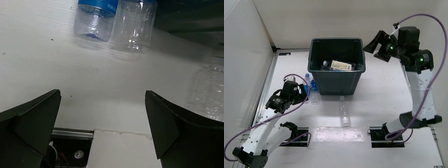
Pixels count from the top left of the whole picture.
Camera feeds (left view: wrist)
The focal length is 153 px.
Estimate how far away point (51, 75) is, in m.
0.288
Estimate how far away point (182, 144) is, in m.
0.076
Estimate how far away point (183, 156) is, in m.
0.076
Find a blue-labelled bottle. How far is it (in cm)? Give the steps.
Pixel: (96, 8)
Edges: (77, 4), (115, 12)
Span in pixels = √((115 - 77)² + (12 - 4)²) = 39 px
Physical span ≈ 5.9 cm
Distance = focal length · physical span / span in pixels = 153 · 5.9 / 39 = 23.1 cm
